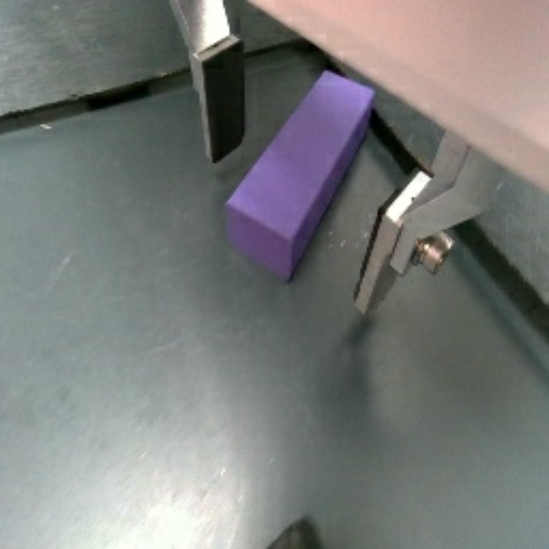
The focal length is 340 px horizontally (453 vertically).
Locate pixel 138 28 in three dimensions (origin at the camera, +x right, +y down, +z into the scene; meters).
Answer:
(-0.079, -0.113, 0.203)

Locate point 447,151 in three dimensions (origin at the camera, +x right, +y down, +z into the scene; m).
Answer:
(0.050, -0.026, 0.092)

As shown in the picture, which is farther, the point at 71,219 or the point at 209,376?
the point at 71,219

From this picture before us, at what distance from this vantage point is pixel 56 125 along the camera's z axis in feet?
0.649

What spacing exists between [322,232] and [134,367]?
0.095 m

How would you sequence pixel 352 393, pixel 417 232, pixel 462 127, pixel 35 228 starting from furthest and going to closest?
1. pixel 35 228
2. pixel 352 393
3. pixel 417 232
4. pixel 462 127

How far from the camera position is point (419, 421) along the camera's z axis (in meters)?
0.120

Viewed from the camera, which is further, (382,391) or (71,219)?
(71,219)

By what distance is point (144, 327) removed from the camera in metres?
0.135

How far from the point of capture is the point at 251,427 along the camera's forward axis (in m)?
0.118

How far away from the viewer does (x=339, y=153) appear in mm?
159

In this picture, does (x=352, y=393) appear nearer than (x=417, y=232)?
No

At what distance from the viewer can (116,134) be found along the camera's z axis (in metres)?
0.194

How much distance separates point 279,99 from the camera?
0.710 feet

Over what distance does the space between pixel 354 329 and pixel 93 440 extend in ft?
0.334

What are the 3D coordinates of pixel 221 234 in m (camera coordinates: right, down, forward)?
(-0.022, -0.015, 0.160)

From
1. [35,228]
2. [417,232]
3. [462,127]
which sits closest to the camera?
[462,127]

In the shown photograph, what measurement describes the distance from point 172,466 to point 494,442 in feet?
0.368

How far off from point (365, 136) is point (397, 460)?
14.0 cm

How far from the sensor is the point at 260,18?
226mm

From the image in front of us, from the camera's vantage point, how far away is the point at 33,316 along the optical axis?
0.136 m

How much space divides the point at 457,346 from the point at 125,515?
5.13 inches

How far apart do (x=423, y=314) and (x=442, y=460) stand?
1.79 inches
